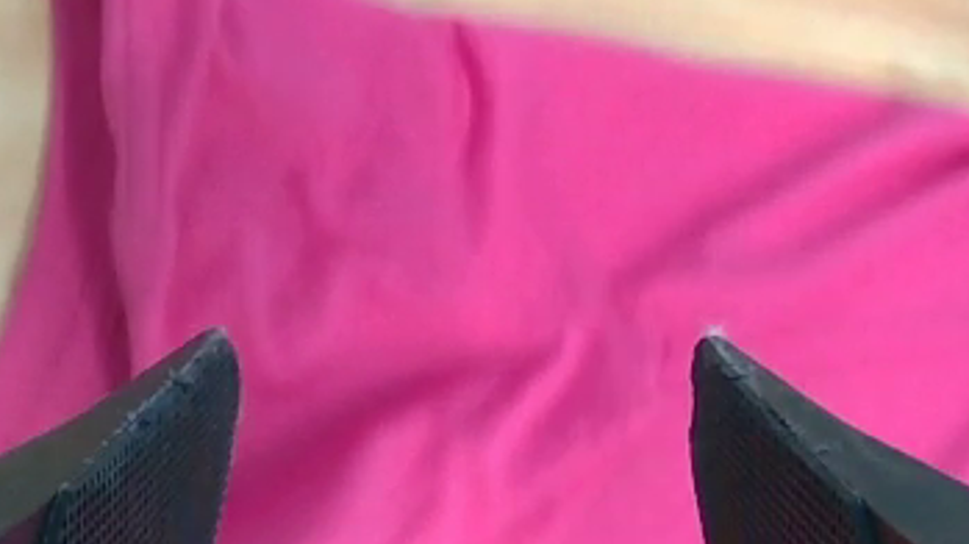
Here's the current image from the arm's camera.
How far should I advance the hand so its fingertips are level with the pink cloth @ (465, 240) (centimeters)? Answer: About 15.1 cm.
